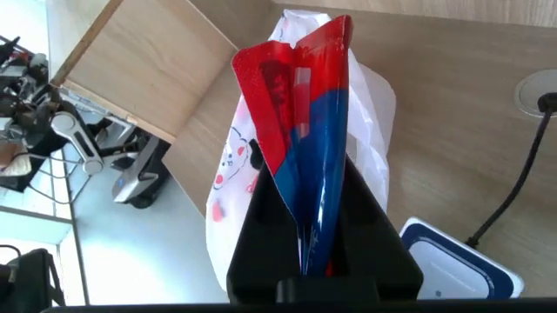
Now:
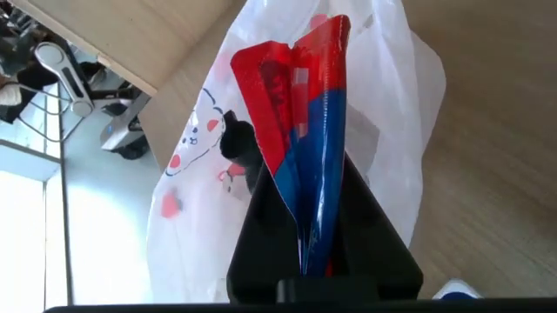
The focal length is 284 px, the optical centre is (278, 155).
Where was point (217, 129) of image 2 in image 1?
[244, 153]
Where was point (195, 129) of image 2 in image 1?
[230, 155]
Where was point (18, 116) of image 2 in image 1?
[29, 184]
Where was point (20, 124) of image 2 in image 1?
[30, 192]
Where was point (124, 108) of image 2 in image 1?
[132, 161]
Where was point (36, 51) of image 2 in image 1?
[52, 121]
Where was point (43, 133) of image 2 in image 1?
[52, 197]
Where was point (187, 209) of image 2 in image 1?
[227, 215]
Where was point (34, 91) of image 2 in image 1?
[43, 158]
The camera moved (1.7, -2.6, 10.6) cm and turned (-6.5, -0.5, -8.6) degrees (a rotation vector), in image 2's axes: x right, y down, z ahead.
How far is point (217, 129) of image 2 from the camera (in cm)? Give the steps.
Same point in image 1: (244, 153)
Lens distortion: small
With the camera's turn undone = (244, 153) rotated by (6.5, 0.5, 8.6) degrees = (249, 116)
Disparity in x = 249 − 217 = 32 px
Pixels from centre = 249 − 278 = -29 px
Depth = (focal length × move right − pixels from centre × move ahead) / disparity = (284 × 1.7 − (-29) × 10.6) / 32 = (482.8 − (-307.4)) / 32 = 790.2 / 32 = 24.7 cm
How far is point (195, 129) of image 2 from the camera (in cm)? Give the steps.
Same point in image 1: (230, 155)
Lens distortion: small
With the camera's turn undone = (230, 155) rotated by (6.5, 0.5, 8.6) degrees = (235, 116)
Disparity in x = 235 − 195 = 40 px
Pixels from centre = 235 − 278 = -43 px
Depth = (focal length × move right − pixels from centre × move ahead) / disparity = (284 × 1.7 − (-43) × 10.6) / 40 = (482.8 − (-455.8)) / 40 = 938.6 / 40 = 23.5 cm
